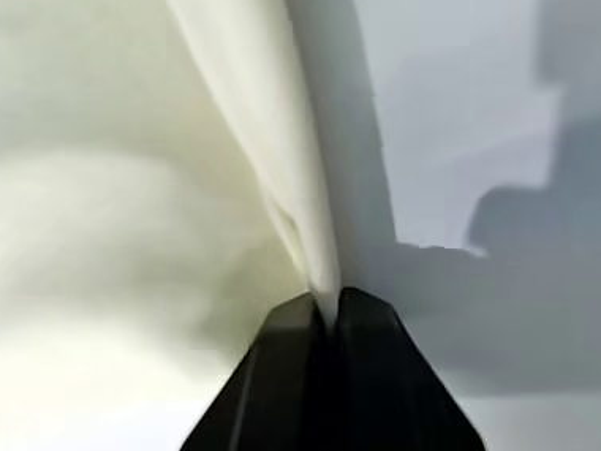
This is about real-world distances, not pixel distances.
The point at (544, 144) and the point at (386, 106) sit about 1.1 inches from each other.
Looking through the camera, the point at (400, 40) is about 3.4 inches away.
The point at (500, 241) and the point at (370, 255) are 0.9 inches apart.
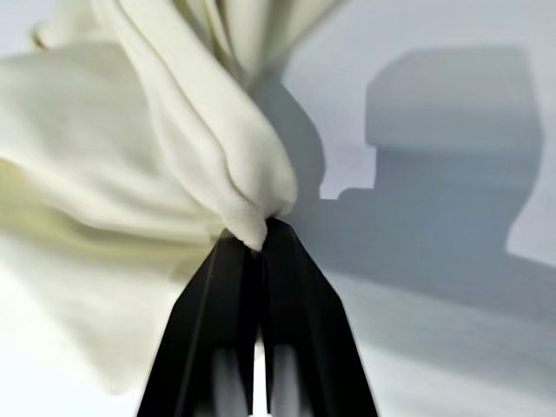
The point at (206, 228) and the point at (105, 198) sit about 1.6 inches from each other.
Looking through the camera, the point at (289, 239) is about 2.8 inches away.
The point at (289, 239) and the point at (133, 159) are 2.6 inches apart.
